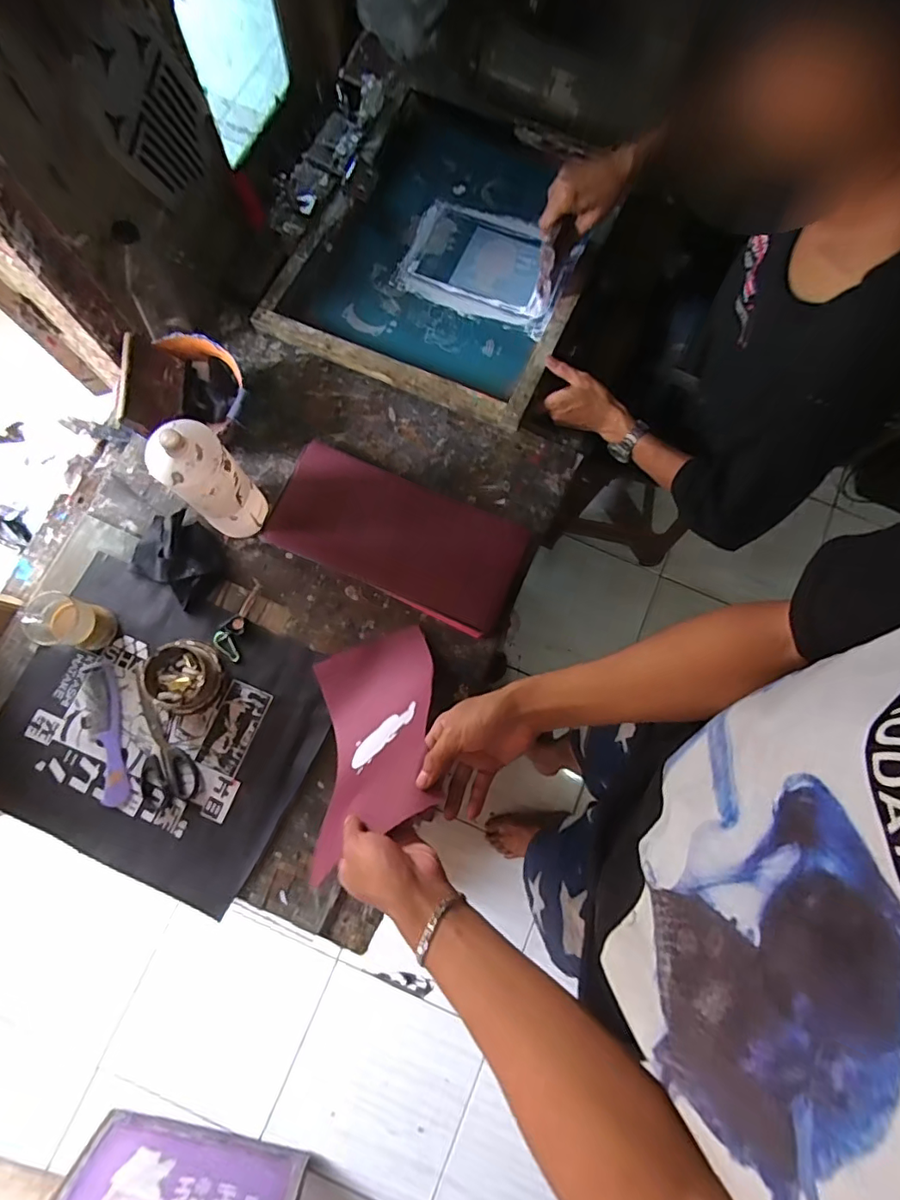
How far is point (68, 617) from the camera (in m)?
0.69
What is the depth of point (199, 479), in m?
0.66
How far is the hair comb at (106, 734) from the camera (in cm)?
73.6
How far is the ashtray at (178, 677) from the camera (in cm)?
73.7
